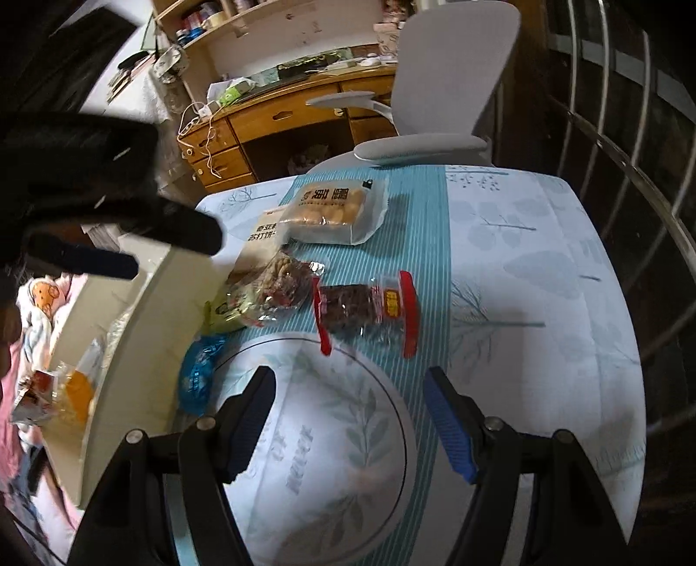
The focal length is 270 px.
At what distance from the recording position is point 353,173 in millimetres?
364

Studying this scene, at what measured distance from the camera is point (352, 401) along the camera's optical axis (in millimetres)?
187

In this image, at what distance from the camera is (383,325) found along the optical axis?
0.709 feet

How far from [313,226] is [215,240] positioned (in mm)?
162

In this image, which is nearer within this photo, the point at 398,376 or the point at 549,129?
the point at 398,376

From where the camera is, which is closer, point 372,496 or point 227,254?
point 372,496

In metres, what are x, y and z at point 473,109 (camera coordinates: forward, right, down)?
(0.393, 0.250, -0.381)

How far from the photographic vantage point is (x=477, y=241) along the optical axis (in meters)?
0.24

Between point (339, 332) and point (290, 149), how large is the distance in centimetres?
148.4

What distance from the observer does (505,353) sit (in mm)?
178

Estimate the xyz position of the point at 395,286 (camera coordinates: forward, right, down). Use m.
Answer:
(0.228, 0.040, -0.012)

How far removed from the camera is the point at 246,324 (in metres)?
0.24

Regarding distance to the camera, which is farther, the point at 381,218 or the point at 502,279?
the point at 381,218

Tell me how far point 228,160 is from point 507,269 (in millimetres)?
1238

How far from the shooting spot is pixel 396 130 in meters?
0.76

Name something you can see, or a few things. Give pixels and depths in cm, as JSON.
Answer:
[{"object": "red-edged packet", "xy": [368, 311], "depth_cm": 20.8}, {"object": "table", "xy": [544, 270], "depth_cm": 20.8}]

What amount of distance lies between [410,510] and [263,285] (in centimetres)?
21.8

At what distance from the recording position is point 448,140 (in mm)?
346
